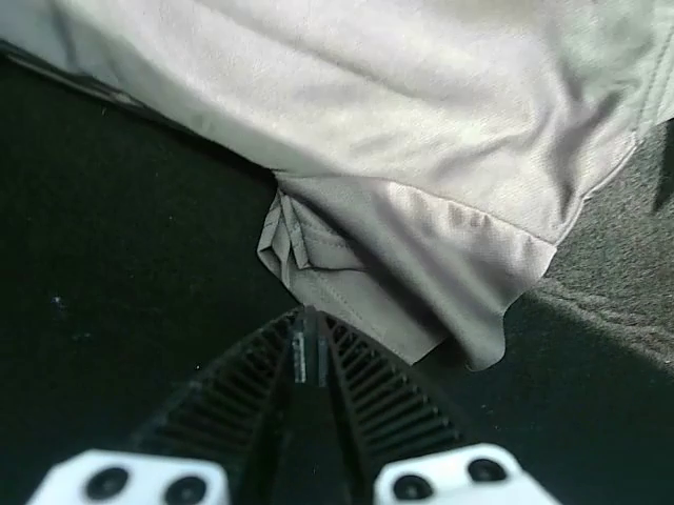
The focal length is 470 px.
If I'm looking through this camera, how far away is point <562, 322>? 0.247 m
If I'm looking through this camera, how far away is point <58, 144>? 0.216 m
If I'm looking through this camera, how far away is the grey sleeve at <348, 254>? 0.235 m
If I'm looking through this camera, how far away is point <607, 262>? 0.238 m
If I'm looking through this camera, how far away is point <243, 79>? 0.206 m
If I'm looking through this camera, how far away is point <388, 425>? 0.090 m
